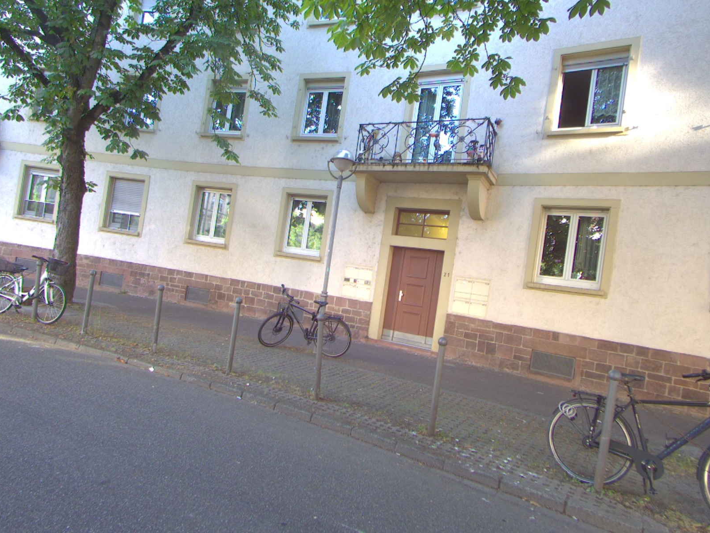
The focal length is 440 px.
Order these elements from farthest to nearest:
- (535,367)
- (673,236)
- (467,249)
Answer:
1. (467,249)
2. (535,367)
3. (673,236)

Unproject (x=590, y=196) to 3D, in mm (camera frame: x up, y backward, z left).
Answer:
(1301, -8541, -4558)

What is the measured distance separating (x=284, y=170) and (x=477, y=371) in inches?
276

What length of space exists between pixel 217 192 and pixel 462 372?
27.8ft

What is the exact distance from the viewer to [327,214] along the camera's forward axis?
11229 millimetres

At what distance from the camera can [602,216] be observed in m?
8.58

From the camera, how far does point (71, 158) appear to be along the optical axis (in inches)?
358

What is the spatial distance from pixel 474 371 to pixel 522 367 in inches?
39.0

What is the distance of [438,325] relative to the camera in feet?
32.2

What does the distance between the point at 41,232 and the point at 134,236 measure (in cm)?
328

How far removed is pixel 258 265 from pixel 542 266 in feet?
23.2

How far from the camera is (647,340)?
25.6 ft

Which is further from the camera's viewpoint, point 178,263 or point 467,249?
point 178,263

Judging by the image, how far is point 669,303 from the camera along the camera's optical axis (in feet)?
25.2

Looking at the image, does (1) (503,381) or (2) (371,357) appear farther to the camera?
(2) (371,357)

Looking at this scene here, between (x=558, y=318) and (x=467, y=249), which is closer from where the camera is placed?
(x=558, y=318)

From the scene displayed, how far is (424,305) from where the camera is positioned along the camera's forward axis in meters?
10.3

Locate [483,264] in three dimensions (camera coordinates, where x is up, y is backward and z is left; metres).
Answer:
(0.04, -9.48, -2.77)

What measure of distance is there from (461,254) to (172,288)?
27.0 feet

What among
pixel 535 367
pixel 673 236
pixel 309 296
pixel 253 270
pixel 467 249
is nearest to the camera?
pixel 673 236

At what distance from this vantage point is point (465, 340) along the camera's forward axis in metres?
9.41

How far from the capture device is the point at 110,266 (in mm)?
13151

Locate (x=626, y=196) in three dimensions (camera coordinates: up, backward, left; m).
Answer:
(1.24, -8.24, -5.07)
